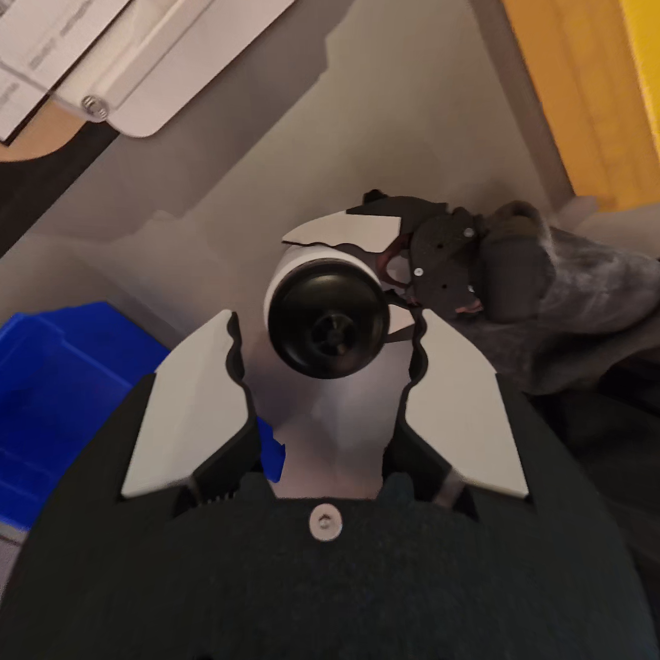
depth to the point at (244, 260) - 32 cm
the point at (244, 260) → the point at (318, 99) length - 18 cm
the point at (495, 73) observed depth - 29 cm
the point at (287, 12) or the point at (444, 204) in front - the point at (444, 204)
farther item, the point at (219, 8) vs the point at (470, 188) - the point at (470, 188)
